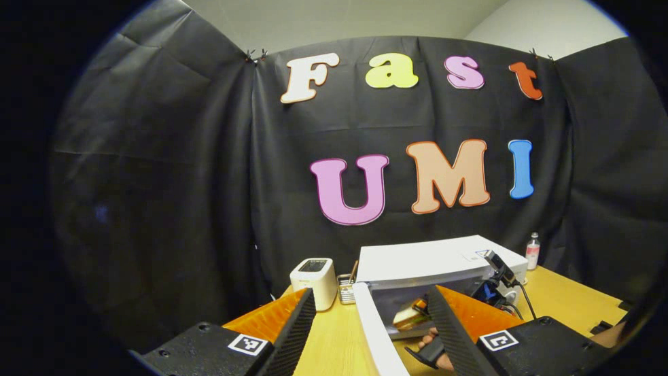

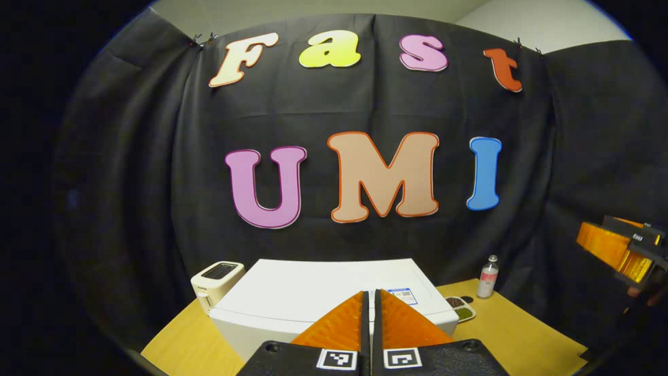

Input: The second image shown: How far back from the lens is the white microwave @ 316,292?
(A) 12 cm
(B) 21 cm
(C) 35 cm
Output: C
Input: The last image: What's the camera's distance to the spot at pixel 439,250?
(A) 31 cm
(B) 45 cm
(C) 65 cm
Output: C
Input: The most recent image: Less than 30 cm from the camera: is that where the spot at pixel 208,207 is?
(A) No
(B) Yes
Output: A
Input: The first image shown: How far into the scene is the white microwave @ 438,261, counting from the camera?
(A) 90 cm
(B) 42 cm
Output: B
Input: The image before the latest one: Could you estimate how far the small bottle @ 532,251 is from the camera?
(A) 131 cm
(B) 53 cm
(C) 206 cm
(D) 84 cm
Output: B
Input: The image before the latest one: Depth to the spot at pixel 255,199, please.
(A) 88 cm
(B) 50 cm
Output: A
